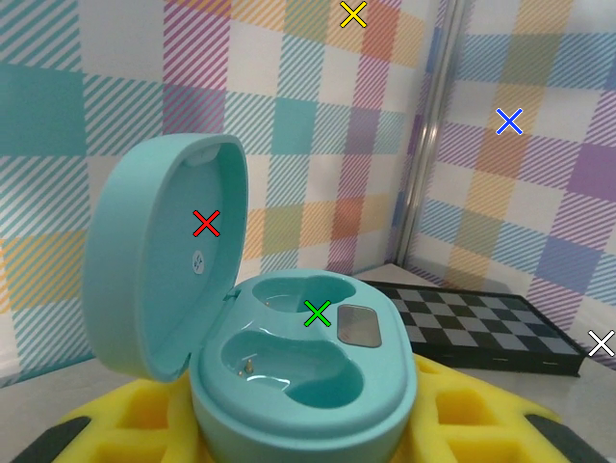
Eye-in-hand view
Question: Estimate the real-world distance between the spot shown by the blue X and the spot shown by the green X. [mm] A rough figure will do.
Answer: The real-world distance between the spot shown by the blue X and the spot shown by the green X is approximately 822 millimetres.

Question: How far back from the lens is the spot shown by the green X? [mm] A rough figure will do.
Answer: The range from the camera to the spot shown by the green X is 77 millimetres.

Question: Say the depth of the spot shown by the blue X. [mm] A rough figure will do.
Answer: Seen from the camera, the spot shown by the blue X lies at a depth of 748 millimetres.

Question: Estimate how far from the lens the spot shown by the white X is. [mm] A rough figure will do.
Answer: The camera depth at the spot shown by the white X is 684 millimetres.

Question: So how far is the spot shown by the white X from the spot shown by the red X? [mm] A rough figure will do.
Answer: The spot shown by the red X lies at a distance from the spot shown by the white X of about 847 millimetres.

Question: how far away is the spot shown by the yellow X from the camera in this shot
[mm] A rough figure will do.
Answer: The spot shown by the yellow X appears at a camera distance of 618 millimetres.

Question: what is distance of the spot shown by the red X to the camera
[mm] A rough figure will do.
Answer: The spot shown by the red X is at a depth of 91 millimetres.

